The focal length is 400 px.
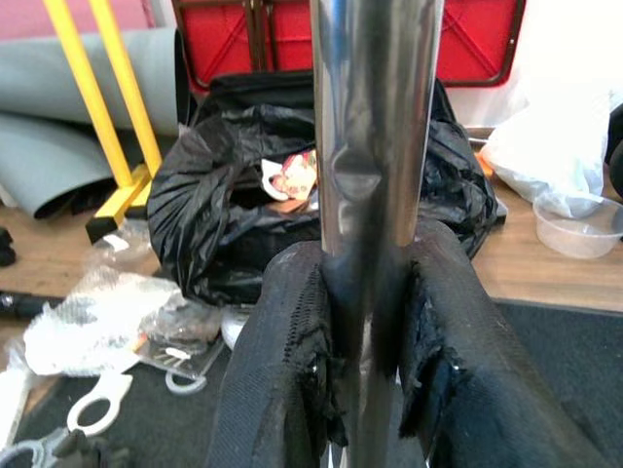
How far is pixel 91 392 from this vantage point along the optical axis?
55.6 cm

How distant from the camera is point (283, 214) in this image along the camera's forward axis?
0.56 meters

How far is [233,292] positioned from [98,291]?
282mm

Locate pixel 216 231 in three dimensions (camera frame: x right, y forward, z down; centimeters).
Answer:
(-13.5, 56.2, 0.4)

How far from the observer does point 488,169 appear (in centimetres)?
94.5

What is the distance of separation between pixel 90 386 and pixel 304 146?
0.52m

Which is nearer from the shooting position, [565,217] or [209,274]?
[209,274]

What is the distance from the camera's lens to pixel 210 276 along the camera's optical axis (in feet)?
1.86

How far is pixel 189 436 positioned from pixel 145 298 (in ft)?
0.86

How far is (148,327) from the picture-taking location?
630 mm

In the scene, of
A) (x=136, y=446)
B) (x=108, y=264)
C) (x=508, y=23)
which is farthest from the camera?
(x=508, y=23)

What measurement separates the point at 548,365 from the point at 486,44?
0.74 meters

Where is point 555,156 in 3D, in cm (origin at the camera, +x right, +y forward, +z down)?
(52.4, 84.9, -15.6)

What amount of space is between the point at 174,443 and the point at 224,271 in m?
0.23

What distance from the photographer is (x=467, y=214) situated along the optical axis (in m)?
0.51

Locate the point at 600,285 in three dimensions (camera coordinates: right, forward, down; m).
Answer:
(0.502, 0.687, 0.098)

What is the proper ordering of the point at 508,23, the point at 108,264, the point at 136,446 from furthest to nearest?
the point at 508,23, the point at 108,264, the point at 136,446

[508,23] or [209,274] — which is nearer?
[209,274]

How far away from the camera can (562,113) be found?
0.84 m

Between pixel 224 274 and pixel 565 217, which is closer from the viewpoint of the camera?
pixel 224 274

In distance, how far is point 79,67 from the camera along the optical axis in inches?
32.97

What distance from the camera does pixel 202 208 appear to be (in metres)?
0.56

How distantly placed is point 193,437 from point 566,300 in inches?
24.27
